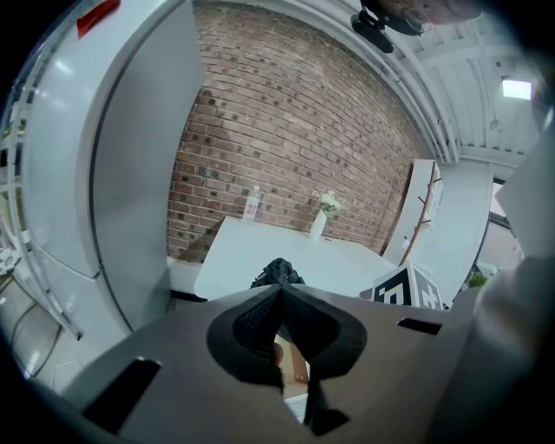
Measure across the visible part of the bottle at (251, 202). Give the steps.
Real size ≈ 20.4 cm
Opposite edges: (247, 222), (256, 185)
Apparent size = √((256 − 247)² + (222 − 185)²) = 38 px
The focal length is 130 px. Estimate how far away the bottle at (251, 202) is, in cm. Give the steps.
Depth = focal length × real size / apparent size = 130 × 20.4 / 38 = 69.8 cm
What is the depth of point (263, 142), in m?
0.689
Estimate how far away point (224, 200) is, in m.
0.731
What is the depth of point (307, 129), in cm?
72.7
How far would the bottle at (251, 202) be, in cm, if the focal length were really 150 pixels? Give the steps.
Depth = focal length × real size / apparent size = 150 × 20.4 / 38 = 80.5 cm
